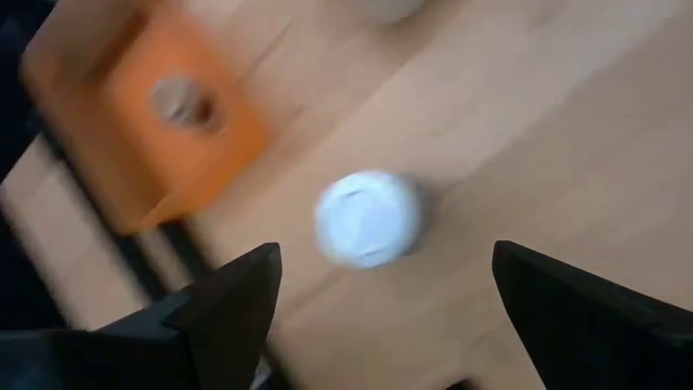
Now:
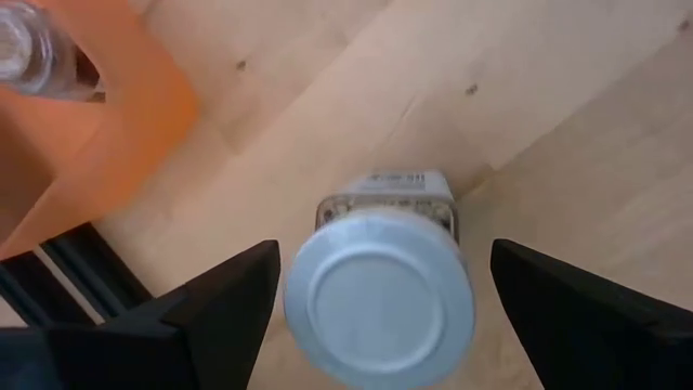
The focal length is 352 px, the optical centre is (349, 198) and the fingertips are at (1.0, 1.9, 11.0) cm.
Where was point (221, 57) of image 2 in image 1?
[287, 106]
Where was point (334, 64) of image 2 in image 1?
[358, 112]
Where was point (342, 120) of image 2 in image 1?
[361, 149]
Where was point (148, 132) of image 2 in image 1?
[236, 151]
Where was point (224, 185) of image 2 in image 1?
[278, 192]
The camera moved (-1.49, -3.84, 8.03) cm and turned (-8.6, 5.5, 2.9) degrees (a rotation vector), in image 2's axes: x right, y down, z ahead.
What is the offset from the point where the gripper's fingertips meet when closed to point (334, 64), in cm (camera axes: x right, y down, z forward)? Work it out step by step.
Match in image 1: (358, 112)
Lens distortion: small
Corrected for the turn = (358, 112) rotated by (8.6, -5.5, -2.9) degrees = (318, 54)
Shift in x = 318 - 334 = -16 px
Pixels from centre = 318 - 349 = -31 px
Depth = (focal length * move right - pixels from centre * move ahead) / shift = (352 * (-1.49) - (-31) * 8.03) / (-16) = (-524.48 - (-248.93)) / (-16) = -275.55 / (-16) = 17.2 cm
Right of the camera = (x - centre x) * depth / focal length = (334 - 349) * 17.2 / 352 = -0.7 cm
Down from the camera = (y - centre y) * depth / focal length = (64 - 198) * 17.2 / 352 = -6.5 cm
Offset = (right, down, depth) - fingertips = (-0.7, -6.5, 17.2) - (1.0, 1.9, 11.0) = (-1.7, -8.4, 6.2) cm
Would the fingertips close on that exact spot? no
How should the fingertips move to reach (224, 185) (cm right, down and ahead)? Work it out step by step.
Match in image 1: (278, 192)
Lens distortion: small
Corrected for the turn = (278, 192) rotated by (8.6, -5.5, -2.9) degrees = (239, 142)
Shift in y = 142 - 185 = -43 px
Pixels from centre = 142 - 198 = -56 px
Depth = (focal length * move down - pixels from centre * move ahead) / shift = (352 * (-3.84) - (-56) * 8.03) / (-43) = (-1351.68 - (-449.68)) / (-43) = -902 / (-43) = 21.0 cm
Right of the camera = (x - centre x) * depth / focal length = (224 - 349) * 21.0 / 352 = -7.5 cm
Down from the camera = (y - centre y) * depth / focal length = (185 - 198) * 21.0 / 352 = -0.8 cm
Offset = (right, down, depth) - fingertips = (-7.5, -0.8, 21.0) - (1.0, 1.9, 11.0) = (-8.5, -2.7, 10.0) cm
Would the fingertips close on that exact spot? no
